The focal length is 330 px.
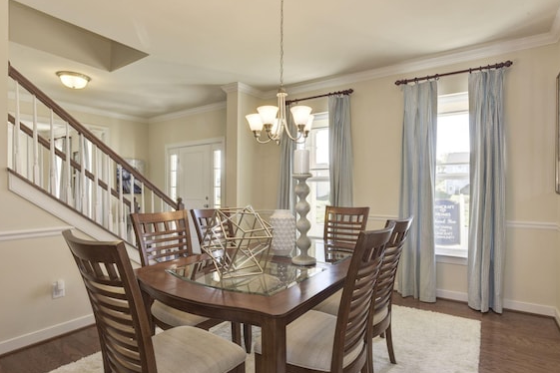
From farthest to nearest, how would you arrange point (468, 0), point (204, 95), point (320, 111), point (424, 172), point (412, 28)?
1. point (204, 95)
2. point (320, 111)
3. point (424, 172)
4. point (412, 28)
5. point (468, 0)

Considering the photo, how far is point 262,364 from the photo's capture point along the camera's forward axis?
4.05 ft

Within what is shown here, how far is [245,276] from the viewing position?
168cm

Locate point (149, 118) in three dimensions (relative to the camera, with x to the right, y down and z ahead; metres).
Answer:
(-2.61, -1.37, 6.65)

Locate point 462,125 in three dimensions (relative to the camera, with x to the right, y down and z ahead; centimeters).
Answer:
(199, -67, 347)

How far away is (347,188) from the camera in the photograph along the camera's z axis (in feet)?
12.9

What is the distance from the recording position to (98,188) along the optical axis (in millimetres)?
3199

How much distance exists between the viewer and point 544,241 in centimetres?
295

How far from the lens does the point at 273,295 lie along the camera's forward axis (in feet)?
4.55

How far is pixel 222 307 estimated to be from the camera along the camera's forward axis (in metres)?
1.28

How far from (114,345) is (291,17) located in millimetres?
2611

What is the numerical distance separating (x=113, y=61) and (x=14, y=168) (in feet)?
6.39

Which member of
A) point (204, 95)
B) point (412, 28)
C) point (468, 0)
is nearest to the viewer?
point (468, 0)

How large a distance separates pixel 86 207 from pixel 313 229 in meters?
2.71

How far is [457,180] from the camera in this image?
351cm

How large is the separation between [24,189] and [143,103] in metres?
3.37

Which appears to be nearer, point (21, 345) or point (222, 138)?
point (21, 345)

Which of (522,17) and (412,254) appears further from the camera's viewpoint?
(412,254)

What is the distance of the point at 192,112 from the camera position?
19.8 ft

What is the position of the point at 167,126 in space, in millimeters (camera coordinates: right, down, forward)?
(-2191, -1176, 6457)

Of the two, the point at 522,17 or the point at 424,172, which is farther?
the point at 424,172

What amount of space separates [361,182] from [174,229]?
240cm

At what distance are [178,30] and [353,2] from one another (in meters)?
1.57
